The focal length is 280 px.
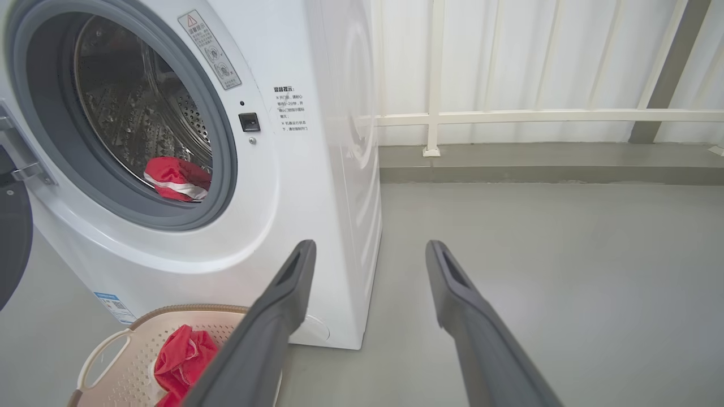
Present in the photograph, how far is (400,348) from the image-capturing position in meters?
0.595

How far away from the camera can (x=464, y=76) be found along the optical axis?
1.144m

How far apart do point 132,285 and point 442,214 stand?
0.903 m

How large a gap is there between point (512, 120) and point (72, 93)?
1361mm

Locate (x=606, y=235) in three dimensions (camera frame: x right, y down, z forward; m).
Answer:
(0.750, 0.025, 0.826)

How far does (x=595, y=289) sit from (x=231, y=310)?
841 millimetres

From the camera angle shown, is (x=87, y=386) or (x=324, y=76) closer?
(x=324, y=76)

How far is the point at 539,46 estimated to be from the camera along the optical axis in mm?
1032

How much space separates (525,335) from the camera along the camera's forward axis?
1.934ft

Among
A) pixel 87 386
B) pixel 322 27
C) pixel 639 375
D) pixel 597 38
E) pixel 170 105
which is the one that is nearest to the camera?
pixel 322 27

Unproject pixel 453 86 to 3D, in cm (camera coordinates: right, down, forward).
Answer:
(39.4, -59.9, 117.2)

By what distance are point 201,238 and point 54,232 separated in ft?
1.018

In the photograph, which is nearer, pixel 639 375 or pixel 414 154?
pixel 639 375

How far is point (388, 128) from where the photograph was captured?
1.352 metres

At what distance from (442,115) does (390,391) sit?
1088 millimetres

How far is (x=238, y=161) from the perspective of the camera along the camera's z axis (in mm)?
377

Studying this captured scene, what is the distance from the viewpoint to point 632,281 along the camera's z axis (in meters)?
0.675

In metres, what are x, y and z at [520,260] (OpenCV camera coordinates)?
(0.448, 0.094, 0.779)

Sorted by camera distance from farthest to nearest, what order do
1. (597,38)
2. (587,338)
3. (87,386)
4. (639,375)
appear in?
(597,38)
(587,338)
(639,375)
(87,386)

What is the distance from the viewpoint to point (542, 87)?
108.7 cm

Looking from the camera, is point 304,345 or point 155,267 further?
point 304,345

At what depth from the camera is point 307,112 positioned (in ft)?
1.000

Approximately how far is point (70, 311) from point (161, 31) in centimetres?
89.4
